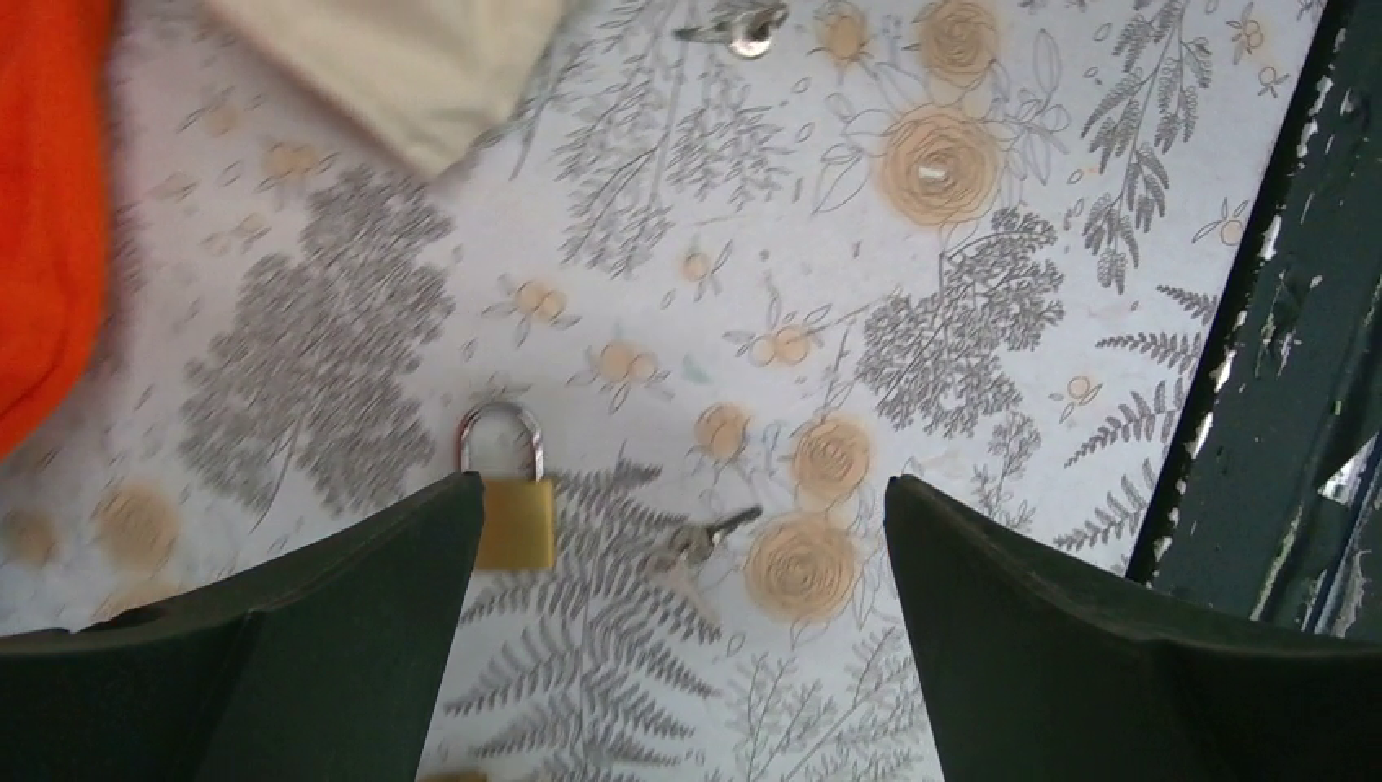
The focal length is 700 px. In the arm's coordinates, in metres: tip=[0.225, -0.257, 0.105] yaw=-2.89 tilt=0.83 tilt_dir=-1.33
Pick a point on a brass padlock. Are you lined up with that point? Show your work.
Brass padlock: pixel (520, 514)
Spot straight below the gripper: (686, 440)
Offset right in the image ≈ -0.056 m
Offset up in the image ≈ -0.024 m
Image right, in the arm's axes = (cos(yaw), sin(yaw)) = (cos(-2.89), sin(-2.89)) = (-0.969, -0.249)
Image up, in the arm's axes = (-sin(yaw), cos(yaw)) = (0.249, -0.969)
Move = offset right × image right + offset up × image up = -0.056 × (-0.969, -0.249) + (-0.024) × (0.249, -0.969) = (0.048, 0.037) m
New position = tip + move = (0.225, -0.257) + (0.048, 0.037) = (0.273, -0.220) m
Length of the move = √(0.048² + 0.037²) = 0.061 m
Lined up (within 0.02 m)? 0.061 ≥ 0.02, so no
